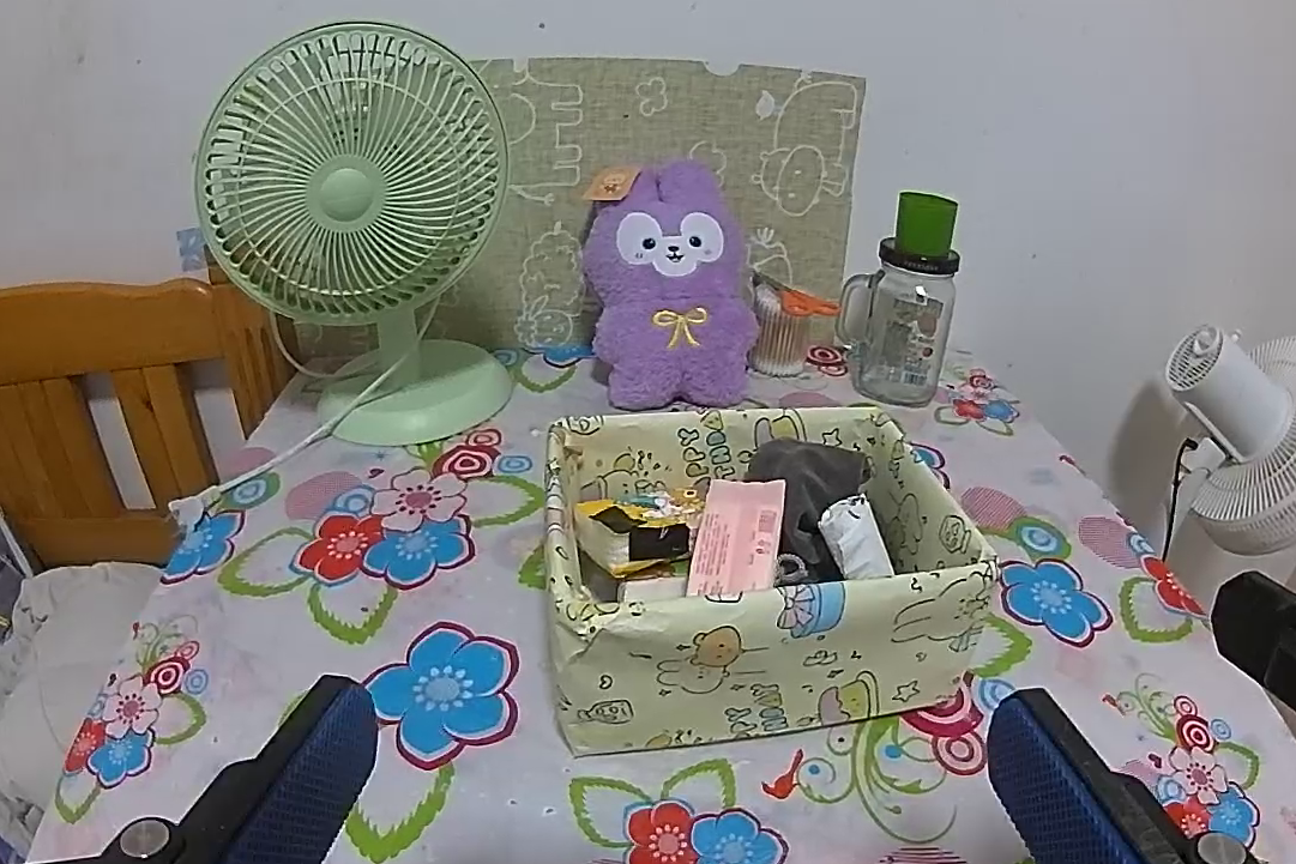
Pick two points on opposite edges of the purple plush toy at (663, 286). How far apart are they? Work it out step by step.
True size ≈ 12.9 cm
Edges: (595, 295), (745, 276)
Apparent size = sqrt((745 - 595)^2 + (295 - 276)^2) = 151 px
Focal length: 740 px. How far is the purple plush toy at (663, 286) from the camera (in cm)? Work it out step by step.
Distance from the camera = focal length * true size / apparent size = 740 * 12.9 / 151 = 63.2 cm
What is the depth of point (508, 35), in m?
0.562
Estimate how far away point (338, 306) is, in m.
0.469
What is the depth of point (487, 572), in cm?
43.9
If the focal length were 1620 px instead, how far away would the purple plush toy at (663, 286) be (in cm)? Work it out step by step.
Distance from the camera = focal length * true size / apparent size = 1620 * 12.9 / 151 = 138.4 cm
